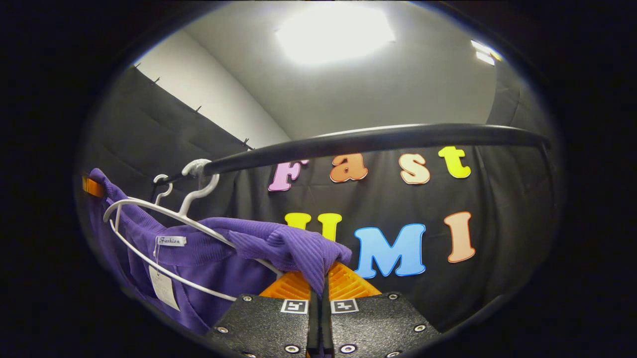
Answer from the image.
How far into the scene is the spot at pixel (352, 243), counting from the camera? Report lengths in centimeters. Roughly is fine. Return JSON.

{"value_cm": 66}

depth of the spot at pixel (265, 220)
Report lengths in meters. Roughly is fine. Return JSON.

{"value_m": 0.89}

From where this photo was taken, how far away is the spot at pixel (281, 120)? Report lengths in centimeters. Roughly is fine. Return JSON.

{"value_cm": 262}

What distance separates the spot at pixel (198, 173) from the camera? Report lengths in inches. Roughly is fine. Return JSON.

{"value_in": 6}

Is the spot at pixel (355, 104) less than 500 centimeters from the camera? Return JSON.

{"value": true}

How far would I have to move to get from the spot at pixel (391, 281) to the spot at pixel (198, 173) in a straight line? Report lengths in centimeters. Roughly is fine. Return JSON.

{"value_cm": 74}

